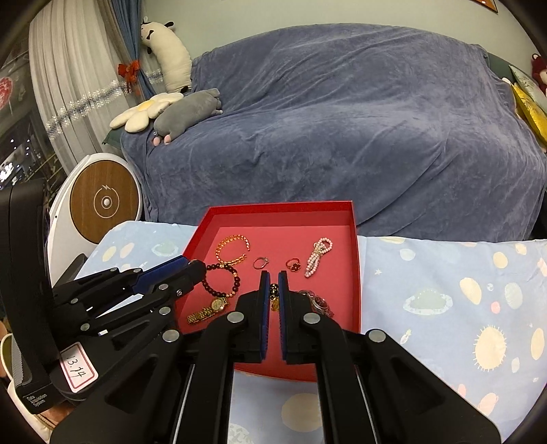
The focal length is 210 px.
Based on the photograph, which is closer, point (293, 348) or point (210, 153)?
point (293, 348)

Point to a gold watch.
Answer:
[209, 309]

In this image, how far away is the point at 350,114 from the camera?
69.0 cm

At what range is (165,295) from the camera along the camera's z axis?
0.373 ft

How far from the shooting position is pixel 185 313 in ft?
0.878

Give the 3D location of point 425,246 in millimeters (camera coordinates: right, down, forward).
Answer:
(229, 36, 256)

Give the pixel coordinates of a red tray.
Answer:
[355,260]

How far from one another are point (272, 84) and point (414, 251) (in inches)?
42.11

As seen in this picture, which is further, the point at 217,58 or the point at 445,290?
the point at 217,58

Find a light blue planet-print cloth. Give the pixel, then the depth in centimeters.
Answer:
[444,294], 19.5 centimeters

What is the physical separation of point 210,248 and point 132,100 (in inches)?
63.23

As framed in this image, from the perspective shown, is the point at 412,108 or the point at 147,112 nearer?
the point at 412,108

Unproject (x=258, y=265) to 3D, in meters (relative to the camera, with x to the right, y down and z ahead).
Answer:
(-0.023, 0.065, 0.311)

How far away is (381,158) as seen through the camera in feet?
1.985

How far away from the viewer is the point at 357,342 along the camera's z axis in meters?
0.067

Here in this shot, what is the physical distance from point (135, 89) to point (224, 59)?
2.470 feet

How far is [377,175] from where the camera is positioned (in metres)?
0.633

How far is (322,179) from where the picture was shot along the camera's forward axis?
723 mm

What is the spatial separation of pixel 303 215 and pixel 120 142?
1226mm

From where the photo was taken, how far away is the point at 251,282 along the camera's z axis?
291 millimetres
